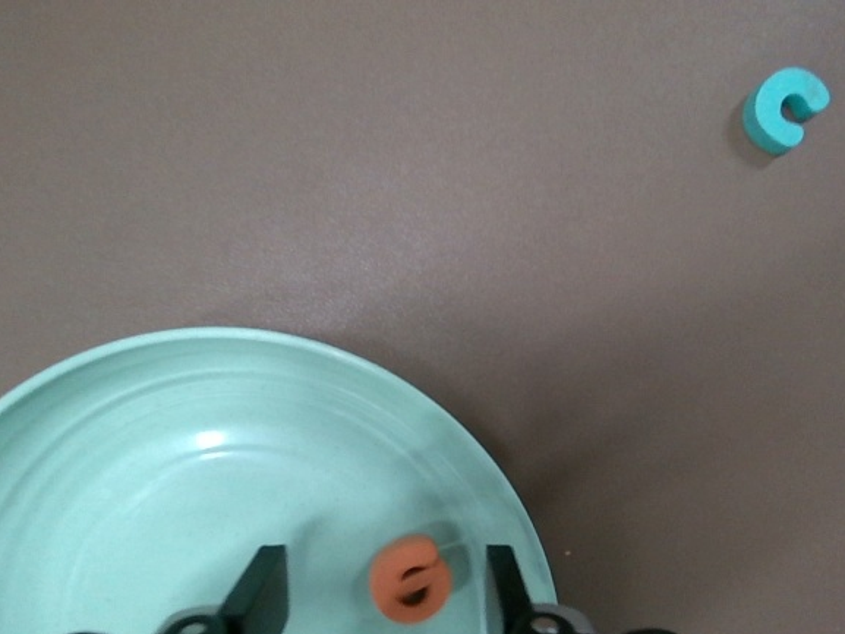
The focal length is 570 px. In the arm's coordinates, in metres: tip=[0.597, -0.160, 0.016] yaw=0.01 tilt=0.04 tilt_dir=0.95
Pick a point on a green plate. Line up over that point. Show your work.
Green plate: pixel (117, 489)
Going straight down, the gripper lands at: (386, 560)
Gap right in the picture ≈ -0.086 m
Gap up in the picture ≈ 0.021 m
Picture right, in the arm's axes = (cos(yaw), sin(yaw)) = (cos(0.01), sin(0.01)) = (1.000, 0.010)
Picture up, in the arm's axes = (-sin(yaw), cos(yaw)) = (-0.010, 1.000)
Move = gap right × picture right + gap up × picture up = -0.086 × (1.000, 0.010) + 0.021 × (-0.010, 1.000) = (-0.086, 0.020) m
Target = tip + move = (0.597, -0.160) + (-0.086, 0.020) = (0.511, -0.140) m
Length of the move = √((-0.086)² + 0.020²) = 0.088 m
Lined up before moving (within 0.02 m)? 0.088 ≥ 0.02, so no
